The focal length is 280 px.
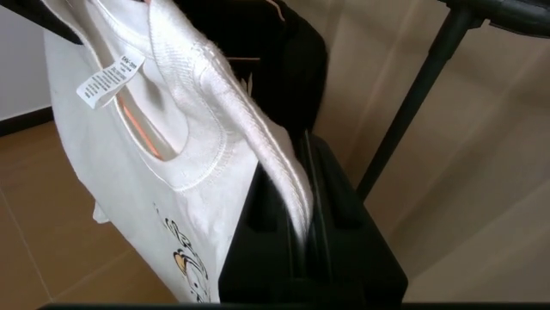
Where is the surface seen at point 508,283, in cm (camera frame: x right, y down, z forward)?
(50.6, 27.5, 59.2)

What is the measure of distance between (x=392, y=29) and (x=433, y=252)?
553 mm

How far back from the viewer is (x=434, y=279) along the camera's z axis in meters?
0.74

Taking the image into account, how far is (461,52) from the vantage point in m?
0.47

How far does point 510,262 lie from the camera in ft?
1.86

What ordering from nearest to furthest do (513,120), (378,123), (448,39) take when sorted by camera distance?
(448,39), (513,120), (378,123)

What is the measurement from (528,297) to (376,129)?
46.1 centimetres

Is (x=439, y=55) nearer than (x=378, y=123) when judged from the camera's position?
Yes

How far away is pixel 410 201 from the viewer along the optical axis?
69.6cm

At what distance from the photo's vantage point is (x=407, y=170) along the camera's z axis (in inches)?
26.13

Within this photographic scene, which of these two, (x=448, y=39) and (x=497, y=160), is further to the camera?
(x=497, y=160)

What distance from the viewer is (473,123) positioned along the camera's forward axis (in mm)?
511

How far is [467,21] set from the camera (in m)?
0.25

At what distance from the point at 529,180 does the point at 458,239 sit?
221mm

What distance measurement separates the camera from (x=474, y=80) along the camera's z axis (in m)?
0.48

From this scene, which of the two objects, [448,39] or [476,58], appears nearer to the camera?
[448,39]

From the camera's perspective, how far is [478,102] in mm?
490

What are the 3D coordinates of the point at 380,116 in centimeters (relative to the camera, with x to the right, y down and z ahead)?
(25.3, -9.2, 65.6)

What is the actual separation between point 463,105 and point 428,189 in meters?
0.22

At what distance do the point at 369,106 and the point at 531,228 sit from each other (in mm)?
388

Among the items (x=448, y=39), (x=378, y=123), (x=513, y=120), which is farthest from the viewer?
(x=378, y=123)

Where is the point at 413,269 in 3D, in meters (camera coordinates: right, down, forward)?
(0.398, 0.322, 0.781)

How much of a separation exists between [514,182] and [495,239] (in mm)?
146
